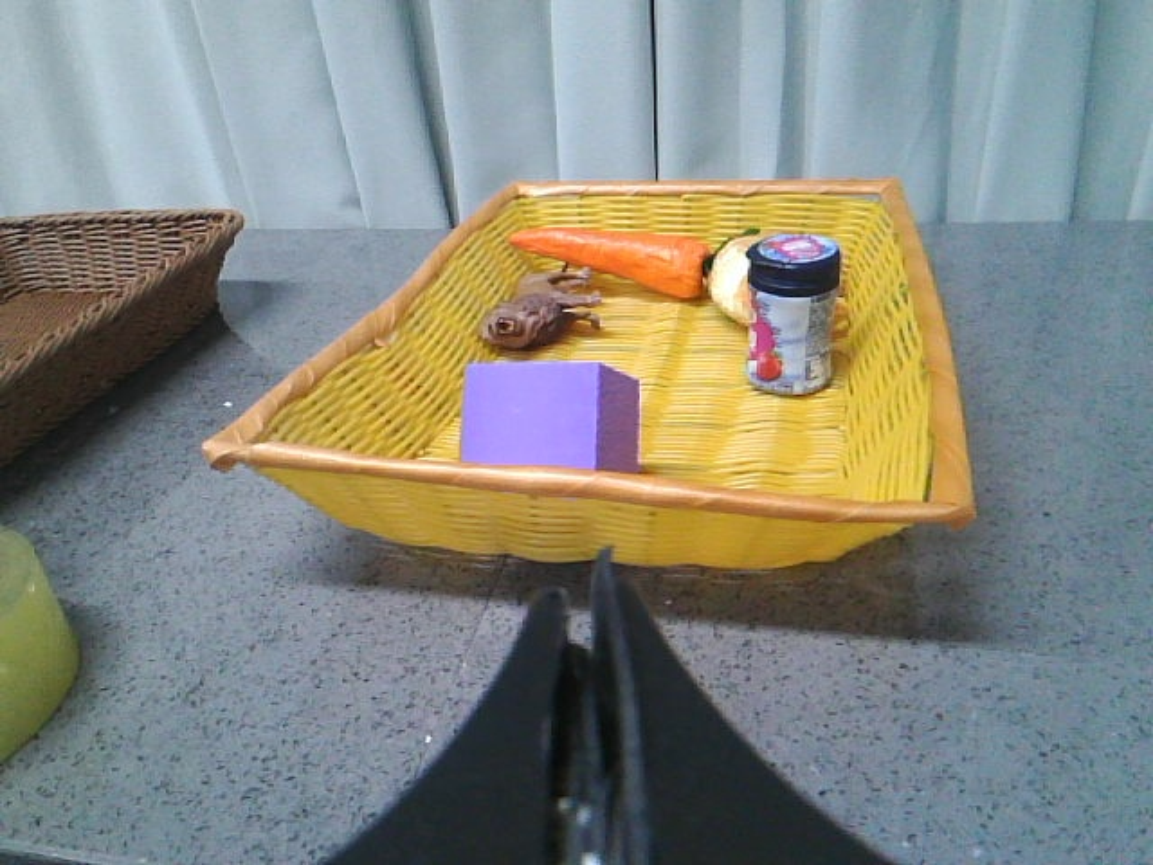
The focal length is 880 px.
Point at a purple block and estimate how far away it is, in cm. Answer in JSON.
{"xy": [546, 413], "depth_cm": 34.8}
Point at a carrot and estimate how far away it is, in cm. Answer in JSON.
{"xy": [613, 264], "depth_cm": 60.8}
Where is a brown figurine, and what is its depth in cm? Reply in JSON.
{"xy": [535, 318], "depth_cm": 55.0}
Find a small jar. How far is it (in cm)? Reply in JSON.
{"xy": [793, 310], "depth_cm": 46.2}
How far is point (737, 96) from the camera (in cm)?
74.0
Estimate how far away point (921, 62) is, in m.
0.70
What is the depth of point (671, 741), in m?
0.08
